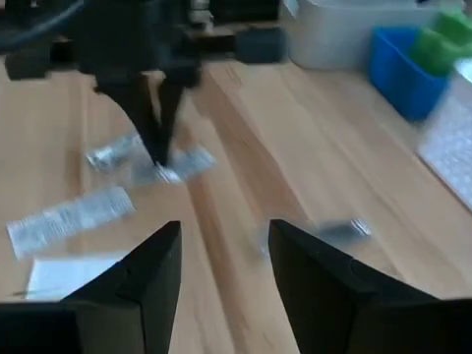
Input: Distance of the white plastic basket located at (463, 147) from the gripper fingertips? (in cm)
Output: 25.9 centimeters
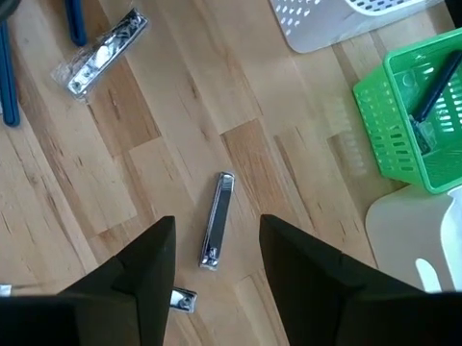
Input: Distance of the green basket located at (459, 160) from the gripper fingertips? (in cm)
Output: 27.4 centimeters
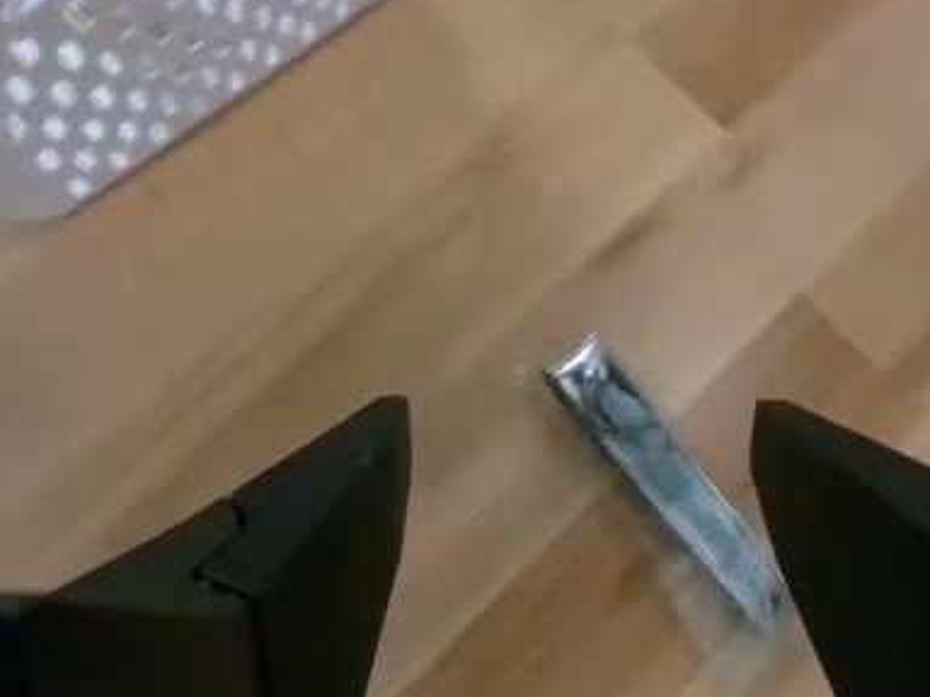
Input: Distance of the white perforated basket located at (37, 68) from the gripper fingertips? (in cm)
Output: 11.7 centimeters
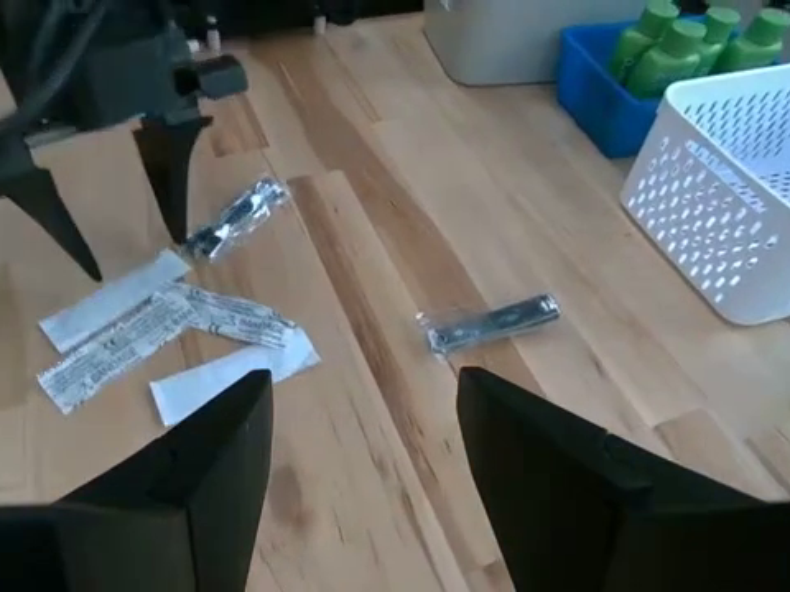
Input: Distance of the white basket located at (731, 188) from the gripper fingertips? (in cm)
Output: 30.1 centimeters
